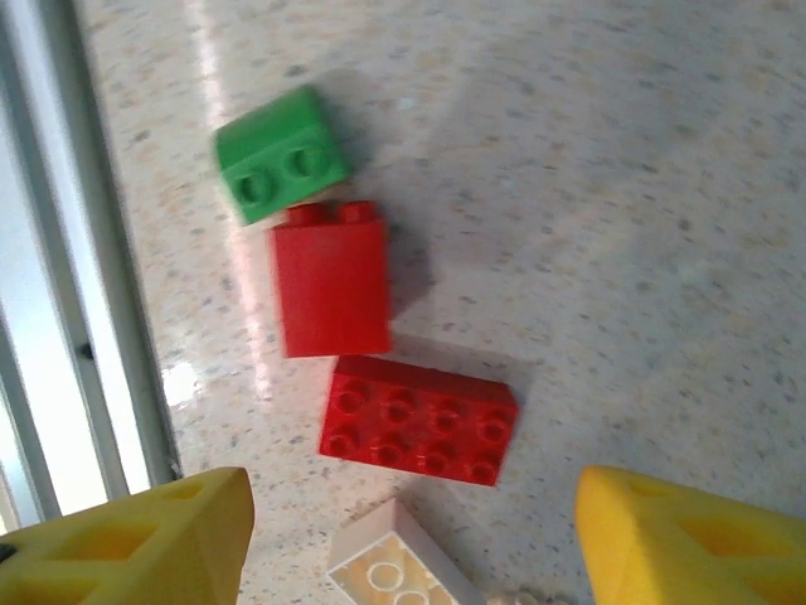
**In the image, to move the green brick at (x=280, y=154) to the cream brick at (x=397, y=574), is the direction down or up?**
Down

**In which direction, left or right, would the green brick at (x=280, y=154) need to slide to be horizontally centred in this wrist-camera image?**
Right

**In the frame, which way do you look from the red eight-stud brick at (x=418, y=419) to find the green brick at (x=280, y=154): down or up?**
Up

